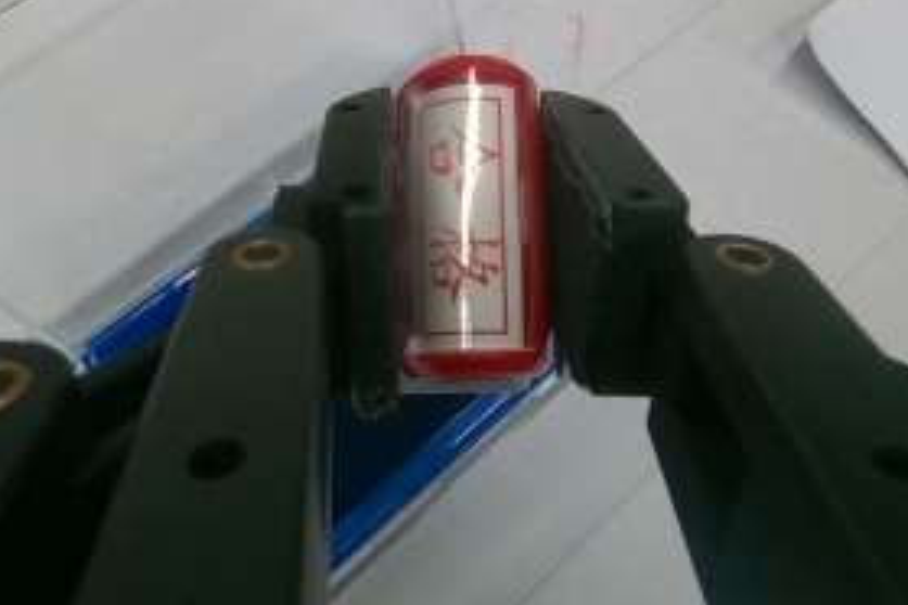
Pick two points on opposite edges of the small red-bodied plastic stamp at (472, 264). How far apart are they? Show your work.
Actual size ≈ 4.7 cm
Opposite edges: (463, 56), (477, 378)
Apparent size = √((477 − 463)² + (378 − 56)²) = 322 px
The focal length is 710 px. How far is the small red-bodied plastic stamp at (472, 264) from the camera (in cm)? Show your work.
Distance from the camera = focal length × actual size ÷ apparent size = 710 × 4.7 ÷ 322 = 10.4 cm
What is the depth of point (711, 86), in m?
0.23
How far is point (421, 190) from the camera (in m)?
0.10
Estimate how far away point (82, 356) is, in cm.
17.7
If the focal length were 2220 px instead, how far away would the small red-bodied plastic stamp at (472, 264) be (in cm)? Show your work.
Distance from the camera = focal length × actual size ÷ apparent size = 2220 × 4.7 ÷ 322 = 32.4 cm
